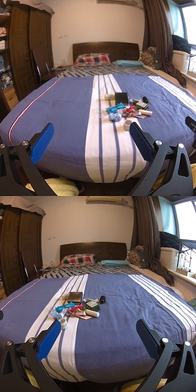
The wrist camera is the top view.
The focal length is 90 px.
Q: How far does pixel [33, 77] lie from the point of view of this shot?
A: I'd estimate 54.3 inches.
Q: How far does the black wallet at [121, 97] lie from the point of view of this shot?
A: I'd estimate 18.8 inches.
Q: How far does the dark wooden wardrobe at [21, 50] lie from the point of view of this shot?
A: I'd estimate 37.2 inches.
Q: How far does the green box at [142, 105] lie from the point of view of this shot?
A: I'd estimate 16.3 inches.
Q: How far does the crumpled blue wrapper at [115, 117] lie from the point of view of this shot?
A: I'd estimate 14.2 inches.
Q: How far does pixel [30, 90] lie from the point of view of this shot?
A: I'd estimate 52.3 inches.
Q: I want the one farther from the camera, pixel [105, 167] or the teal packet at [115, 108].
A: The teal packet at [115, 108] is the more distant one.
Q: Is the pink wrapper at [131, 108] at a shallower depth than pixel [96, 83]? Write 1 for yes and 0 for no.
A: 1
